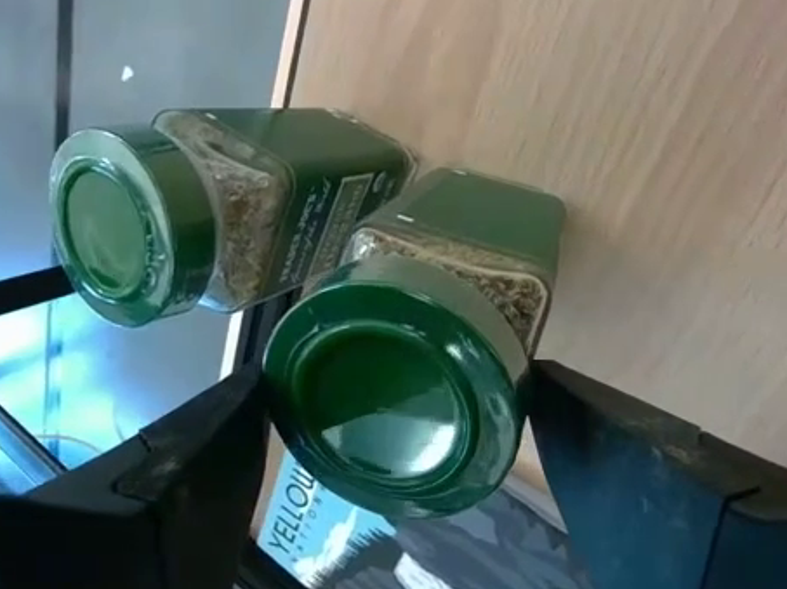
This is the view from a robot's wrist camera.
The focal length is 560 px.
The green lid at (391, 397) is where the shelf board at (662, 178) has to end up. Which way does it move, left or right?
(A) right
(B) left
B
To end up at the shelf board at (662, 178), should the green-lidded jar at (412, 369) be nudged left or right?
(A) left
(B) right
B
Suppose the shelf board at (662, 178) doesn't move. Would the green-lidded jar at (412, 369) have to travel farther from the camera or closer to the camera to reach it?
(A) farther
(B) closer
A
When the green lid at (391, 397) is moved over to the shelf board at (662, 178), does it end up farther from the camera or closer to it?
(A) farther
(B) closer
A
